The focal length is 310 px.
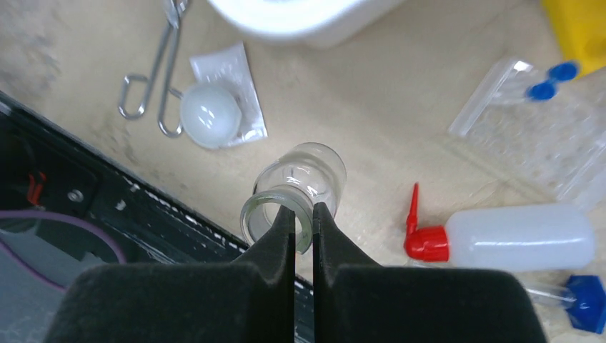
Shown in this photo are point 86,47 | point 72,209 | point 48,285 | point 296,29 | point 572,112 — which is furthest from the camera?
point 48,285

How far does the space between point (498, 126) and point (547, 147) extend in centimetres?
5.0

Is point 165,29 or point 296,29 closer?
point 296,29

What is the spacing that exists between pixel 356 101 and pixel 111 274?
0.293 meters

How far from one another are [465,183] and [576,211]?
9.2 centimetres

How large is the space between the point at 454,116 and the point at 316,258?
10.52 inches

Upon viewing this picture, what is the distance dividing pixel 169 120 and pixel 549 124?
38.0 cm

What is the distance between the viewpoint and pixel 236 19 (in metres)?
0.132

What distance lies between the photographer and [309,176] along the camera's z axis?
0.545 feet

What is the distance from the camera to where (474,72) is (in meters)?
0.286

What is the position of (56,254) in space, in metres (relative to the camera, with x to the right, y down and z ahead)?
(-0.314, 0.097, 0.378)

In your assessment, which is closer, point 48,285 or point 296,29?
point 296,29

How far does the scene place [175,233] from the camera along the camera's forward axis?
1.167ft

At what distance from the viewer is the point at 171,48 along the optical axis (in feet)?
1.035

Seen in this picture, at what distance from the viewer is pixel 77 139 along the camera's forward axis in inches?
13.82

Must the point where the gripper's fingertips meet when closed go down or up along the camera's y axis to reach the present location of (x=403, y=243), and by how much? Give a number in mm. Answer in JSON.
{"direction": "down", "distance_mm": 56}

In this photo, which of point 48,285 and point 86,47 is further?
point 48,285

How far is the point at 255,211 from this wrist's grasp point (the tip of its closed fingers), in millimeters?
24

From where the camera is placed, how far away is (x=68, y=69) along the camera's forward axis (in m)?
0.335

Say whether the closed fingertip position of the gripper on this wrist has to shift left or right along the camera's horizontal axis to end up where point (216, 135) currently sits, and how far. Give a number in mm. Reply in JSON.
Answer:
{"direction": "left", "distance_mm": 91}

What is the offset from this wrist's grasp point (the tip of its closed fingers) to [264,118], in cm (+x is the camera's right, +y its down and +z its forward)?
(-4.4, -7.4, 17.0)

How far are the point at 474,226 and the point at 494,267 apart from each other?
0.041 metres

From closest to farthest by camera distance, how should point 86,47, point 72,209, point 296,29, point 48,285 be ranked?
1. point 296,29
2. point 86,47
3. point 72,209
4. point 48,285

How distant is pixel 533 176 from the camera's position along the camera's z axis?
29.8 centimetres

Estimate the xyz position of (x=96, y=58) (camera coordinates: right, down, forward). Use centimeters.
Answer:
(-22.9, -12.6, 32.9)

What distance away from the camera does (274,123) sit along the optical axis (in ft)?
1.049

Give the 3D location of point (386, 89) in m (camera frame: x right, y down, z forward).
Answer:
(0.076, -0.083, 0.300)
